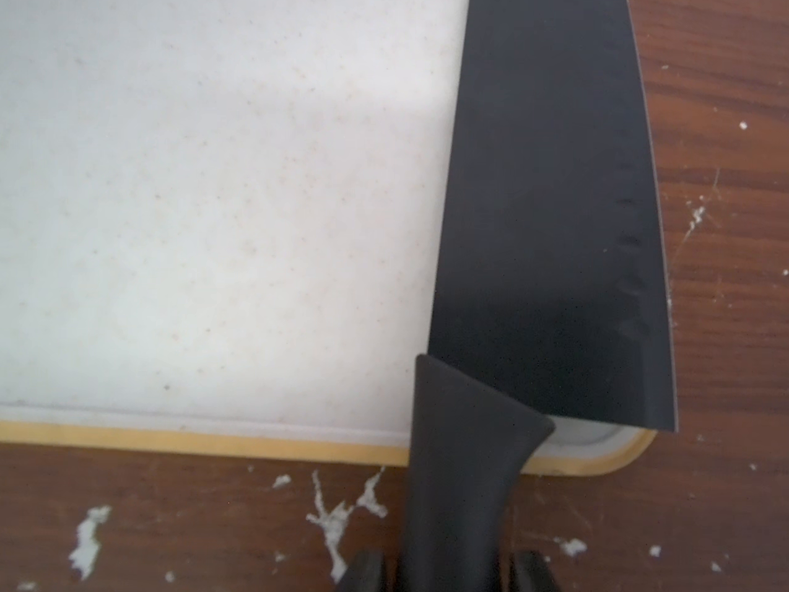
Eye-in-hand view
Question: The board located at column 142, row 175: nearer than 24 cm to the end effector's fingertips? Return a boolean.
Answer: True

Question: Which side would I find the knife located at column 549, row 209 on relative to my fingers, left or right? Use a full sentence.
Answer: In this image, the knife located at column 549, row 209 sits on the gripper's right.

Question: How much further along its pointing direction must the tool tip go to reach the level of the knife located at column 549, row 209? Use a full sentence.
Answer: Moving straight along its axis, the tool tip reaches the level of the knife located at column 549, row 209 after 6.9 cm.

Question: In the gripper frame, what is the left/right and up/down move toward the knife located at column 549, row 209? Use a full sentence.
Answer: In the gripper's own frame, pointing the fingers straight at the knife located at column 549, row 209 calls for a shift of 3.7 cm right and 5.9 cm up.

